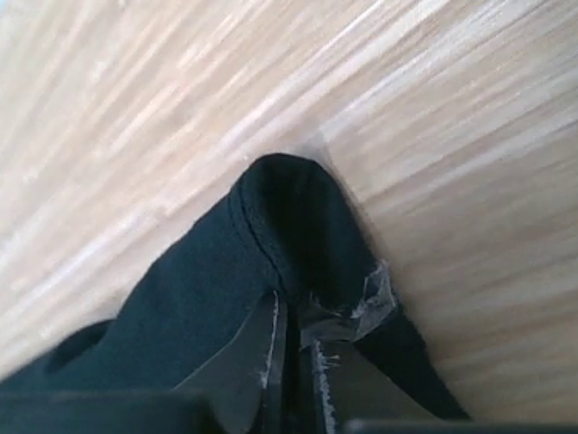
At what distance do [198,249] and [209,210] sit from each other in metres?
0.01

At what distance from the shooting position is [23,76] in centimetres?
27.9

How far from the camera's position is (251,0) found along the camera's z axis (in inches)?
6.61

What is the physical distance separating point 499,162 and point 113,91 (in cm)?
15.2

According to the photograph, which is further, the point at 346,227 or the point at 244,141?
the point at 244,141

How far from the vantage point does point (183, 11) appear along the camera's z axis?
19.1cm

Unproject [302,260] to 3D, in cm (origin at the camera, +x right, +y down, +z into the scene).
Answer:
(0.3, 1.0, 14.4)

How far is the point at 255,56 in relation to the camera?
0.17 meters

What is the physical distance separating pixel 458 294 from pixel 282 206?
0.157ft

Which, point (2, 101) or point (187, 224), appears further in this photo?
point (2, 101)

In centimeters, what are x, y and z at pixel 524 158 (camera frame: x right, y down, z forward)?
(4.5, -1.1, 11.4)

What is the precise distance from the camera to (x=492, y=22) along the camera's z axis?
0.12 meters

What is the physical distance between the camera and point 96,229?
23.8cm

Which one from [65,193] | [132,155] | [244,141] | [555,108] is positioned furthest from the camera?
[65,193]

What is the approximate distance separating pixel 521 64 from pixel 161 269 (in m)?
0.12

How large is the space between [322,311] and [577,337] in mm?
55

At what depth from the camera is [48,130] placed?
26.3 centimetres

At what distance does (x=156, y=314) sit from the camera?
7.38 inches

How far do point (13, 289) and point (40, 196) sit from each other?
0.201 ft

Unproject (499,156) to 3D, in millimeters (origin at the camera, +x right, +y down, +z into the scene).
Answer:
(41, -12, 117)

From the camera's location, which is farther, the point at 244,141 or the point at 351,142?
the point at 244,141

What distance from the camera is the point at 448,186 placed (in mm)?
125

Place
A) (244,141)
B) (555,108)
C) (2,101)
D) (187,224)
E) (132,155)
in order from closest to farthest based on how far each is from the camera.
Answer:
(555,108), (244,141), (187,224), (132,155), (2,101)
